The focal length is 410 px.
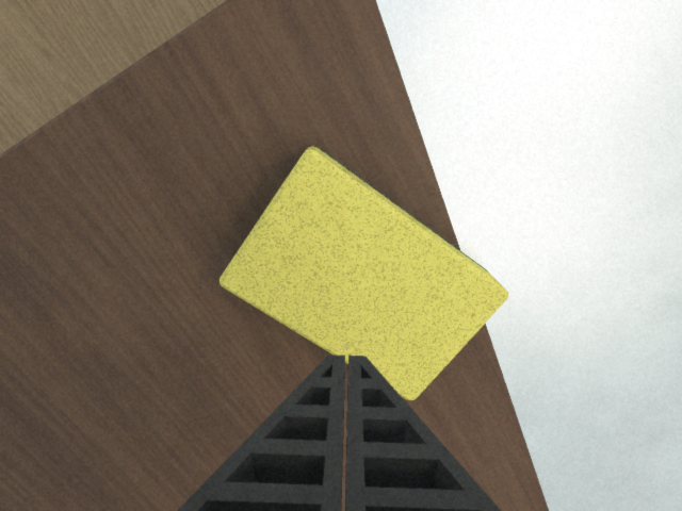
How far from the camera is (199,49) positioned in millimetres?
178

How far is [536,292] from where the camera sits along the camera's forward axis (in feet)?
0.715

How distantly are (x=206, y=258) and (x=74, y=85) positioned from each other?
0.831 metres

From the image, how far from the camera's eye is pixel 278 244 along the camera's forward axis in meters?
0.176

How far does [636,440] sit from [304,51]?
0.957 ft

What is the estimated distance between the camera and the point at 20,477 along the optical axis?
9.95 inches

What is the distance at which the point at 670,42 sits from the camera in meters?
0.180

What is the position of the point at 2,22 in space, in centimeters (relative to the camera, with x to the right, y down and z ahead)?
(-64.1, -44.1, 77.5)

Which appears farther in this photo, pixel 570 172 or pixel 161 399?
pixel 161 399

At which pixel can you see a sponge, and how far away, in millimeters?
(361, 276), 181 millimeters

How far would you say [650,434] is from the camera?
250 millimetres

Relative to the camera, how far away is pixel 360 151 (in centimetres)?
19.3

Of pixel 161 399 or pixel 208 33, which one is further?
pixel 161 399

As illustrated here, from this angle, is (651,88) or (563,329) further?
(563,329)

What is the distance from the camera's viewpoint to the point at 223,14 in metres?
0.174

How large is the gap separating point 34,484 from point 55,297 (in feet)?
0.439

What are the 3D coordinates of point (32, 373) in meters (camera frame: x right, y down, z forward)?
(-0.173, 0.066, 0.229)

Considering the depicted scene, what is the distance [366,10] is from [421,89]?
4.1cm
